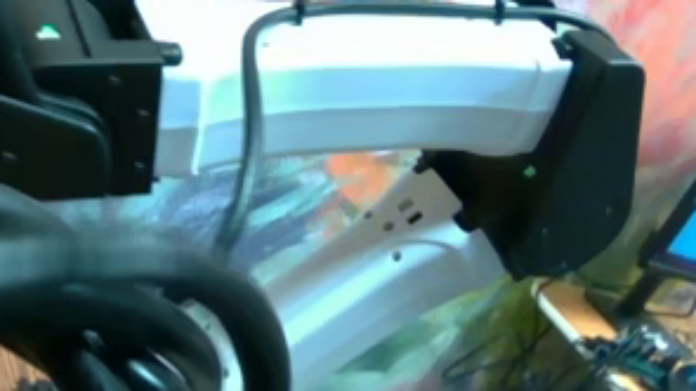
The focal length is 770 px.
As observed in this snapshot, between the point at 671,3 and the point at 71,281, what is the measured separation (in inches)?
49.77

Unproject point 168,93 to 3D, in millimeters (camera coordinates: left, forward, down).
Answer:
(63, 266, -36)

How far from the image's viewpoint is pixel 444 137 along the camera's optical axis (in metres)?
0.349

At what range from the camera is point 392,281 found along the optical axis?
40.0 centimetres

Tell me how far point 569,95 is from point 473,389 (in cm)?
137.9

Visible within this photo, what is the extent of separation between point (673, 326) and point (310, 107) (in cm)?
153.1

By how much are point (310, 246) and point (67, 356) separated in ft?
3.680

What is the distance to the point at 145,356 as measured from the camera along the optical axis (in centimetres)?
7.9

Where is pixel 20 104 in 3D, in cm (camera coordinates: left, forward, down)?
(10.2, 23.1, -2.9)

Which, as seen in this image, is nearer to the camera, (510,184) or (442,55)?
(442,55)

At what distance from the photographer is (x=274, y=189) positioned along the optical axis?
3.641ft

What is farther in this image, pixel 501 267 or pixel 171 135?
pixel 501 267

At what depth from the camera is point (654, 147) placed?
1369 mm

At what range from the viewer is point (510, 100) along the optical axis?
35.1cm

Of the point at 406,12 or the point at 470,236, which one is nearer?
the point at 406,12

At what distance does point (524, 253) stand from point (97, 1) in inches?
9.39

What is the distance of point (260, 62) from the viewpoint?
11.35 inches

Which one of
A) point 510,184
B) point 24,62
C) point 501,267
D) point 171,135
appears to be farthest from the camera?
point 501,267

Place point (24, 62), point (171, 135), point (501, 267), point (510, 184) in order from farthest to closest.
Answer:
point (501, 267) → point (510, 184) → point (171, 135) → point (24, 62)

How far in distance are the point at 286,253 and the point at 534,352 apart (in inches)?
26.34

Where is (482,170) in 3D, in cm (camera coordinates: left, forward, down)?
(-6.5, 39.4, -1.2)

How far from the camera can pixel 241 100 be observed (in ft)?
0.943

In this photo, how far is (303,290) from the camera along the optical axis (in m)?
0.408
